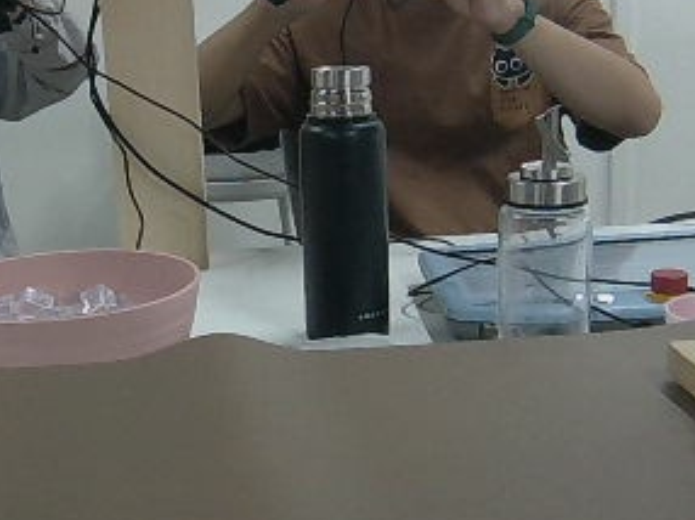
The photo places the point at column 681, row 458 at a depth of 468 mm.
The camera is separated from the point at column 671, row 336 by 609 mm.
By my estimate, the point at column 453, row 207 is 1602 mm from the camera.
